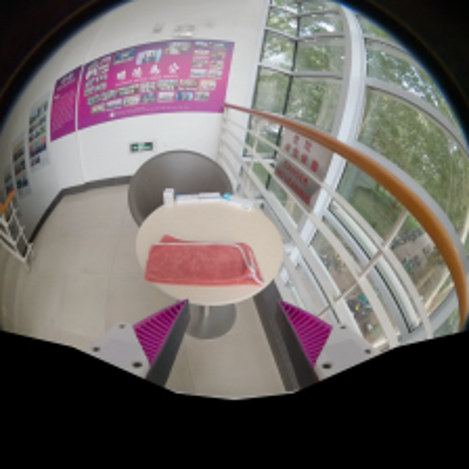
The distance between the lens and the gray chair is 136.0 cm.
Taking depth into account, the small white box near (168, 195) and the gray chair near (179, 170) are 66.9 cm apart.
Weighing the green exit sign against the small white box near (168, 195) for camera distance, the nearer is the small white box.
